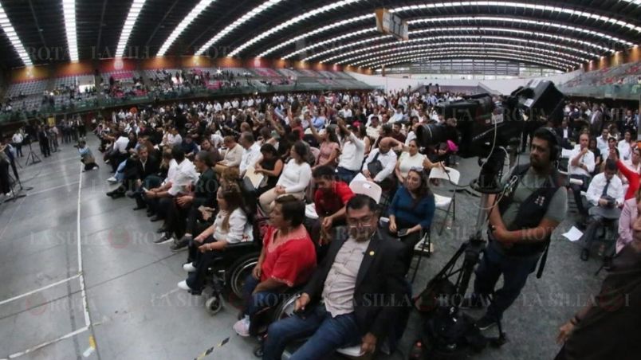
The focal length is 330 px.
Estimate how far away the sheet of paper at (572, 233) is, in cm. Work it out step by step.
Endpoints: (568, 230), (579, 239)
Real span: about 18.0 cm
Span in the image = sqrt((579 - 568)^2 + (239 - 230)^2) = 14 px
Distance from the camera = focal length * real span / span in the image = 330 * 18.0 / 14 = 424.3 cm
